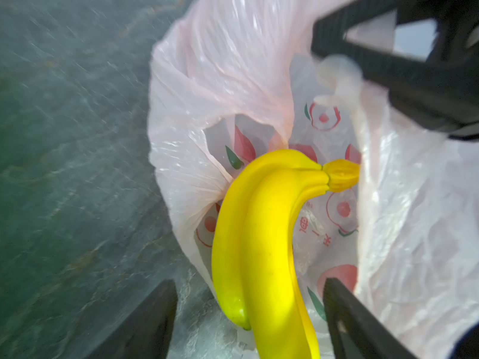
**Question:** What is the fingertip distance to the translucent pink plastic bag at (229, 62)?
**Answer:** Close to 11.5 centimeters.

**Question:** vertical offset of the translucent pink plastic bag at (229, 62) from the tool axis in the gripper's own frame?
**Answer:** Move the gripper 9.1 centimeters up.

